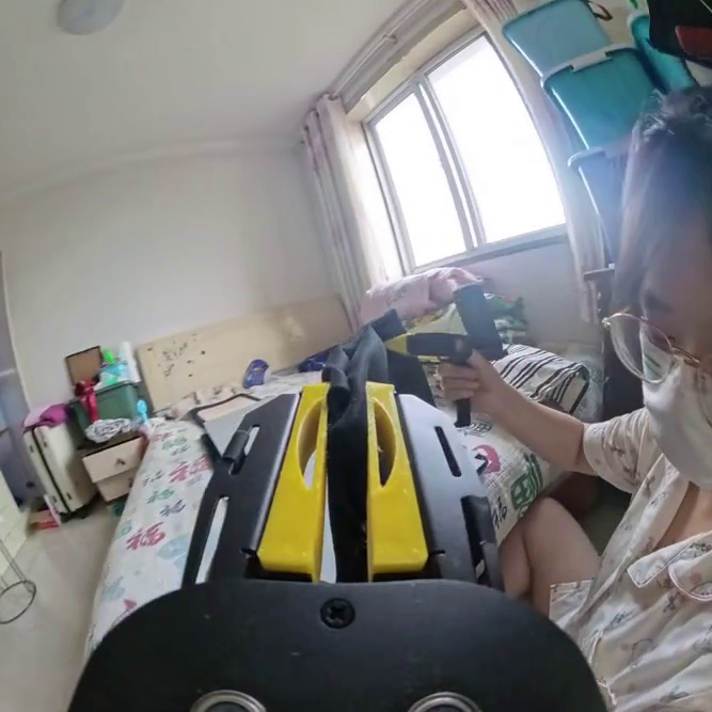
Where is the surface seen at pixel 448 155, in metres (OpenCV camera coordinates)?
(1.004, -2.164, 2.766)

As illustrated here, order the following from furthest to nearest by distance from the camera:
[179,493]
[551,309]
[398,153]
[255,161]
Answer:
[255,161] > [398,153] > [551,309] > [179,493]

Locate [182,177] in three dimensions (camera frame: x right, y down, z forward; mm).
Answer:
(-2571, -2730, 3637)

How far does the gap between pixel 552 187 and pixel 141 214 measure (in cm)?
488.2

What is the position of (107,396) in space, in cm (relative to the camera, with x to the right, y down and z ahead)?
(-283.1, 41.4, 269.7)

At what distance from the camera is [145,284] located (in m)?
3.427

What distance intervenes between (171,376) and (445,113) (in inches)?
177.14

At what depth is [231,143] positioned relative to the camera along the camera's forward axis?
12.948 ft

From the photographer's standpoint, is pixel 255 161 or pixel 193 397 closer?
pixel 193 397

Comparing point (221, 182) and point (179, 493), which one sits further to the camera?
point (221, 182)

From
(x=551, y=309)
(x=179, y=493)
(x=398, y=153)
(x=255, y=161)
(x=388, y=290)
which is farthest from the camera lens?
(x=255, y=161)

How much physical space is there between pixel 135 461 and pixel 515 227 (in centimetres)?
435.1

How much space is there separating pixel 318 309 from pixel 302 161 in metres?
2.625

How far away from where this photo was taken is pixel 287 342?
427.0 cm

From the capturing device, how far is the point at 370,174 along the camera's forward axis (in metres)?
3.634

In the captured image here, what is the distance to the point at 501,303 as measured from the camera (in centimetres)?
218.8

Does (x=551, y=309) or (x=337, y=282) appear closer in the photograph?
(x=551, y=309)

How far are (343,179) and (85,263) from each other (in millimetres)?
3693

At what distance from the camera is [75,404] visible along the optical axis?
2.557 meters

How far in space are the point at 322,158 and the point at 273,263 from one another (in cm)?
169.5

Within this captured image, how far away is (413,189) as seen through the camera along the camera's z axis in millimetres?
3363

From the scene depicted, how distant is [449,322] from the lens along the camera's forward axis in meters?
1.886

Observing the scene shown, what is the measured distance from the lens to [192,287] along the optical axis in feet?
12.219
